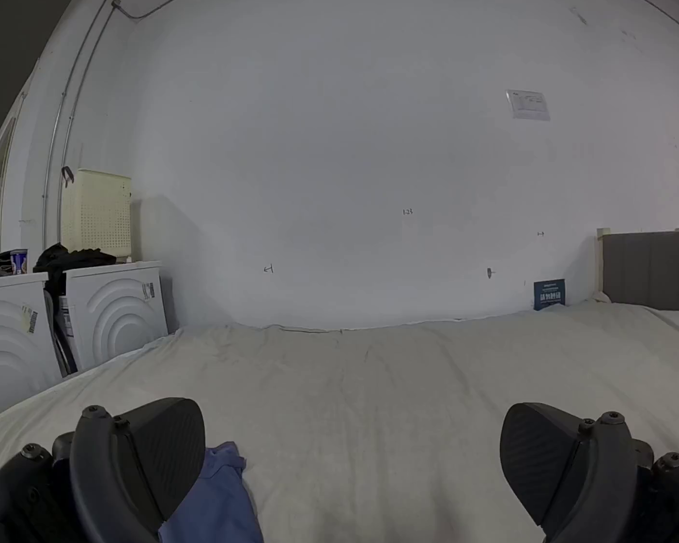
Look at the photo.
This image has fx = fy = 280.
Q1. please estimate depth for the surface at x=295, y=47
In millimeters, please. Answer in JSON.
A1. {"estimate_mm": 1151}

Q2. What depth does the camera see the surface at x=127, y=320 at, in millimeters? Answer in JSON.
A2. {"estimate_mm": 1005}

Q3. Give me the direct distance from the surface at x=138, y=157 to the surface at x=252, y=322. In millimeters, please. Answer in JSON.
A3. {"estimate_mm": 1333}

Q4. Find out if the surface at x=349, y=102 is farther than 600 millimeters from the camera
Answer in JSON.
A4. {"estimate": true}

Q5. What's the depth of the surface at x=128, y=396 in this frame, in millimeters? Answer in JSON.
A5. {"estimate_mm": 509}

